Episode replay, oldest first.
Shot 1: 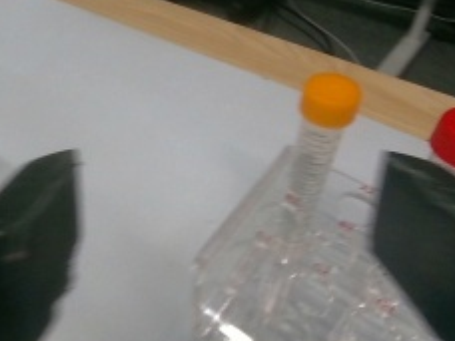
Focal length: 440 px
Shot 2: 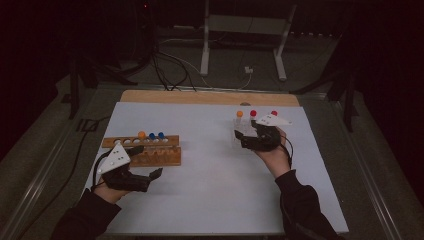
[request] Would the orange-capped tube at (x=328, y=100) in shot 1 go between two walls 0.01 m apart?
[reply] no
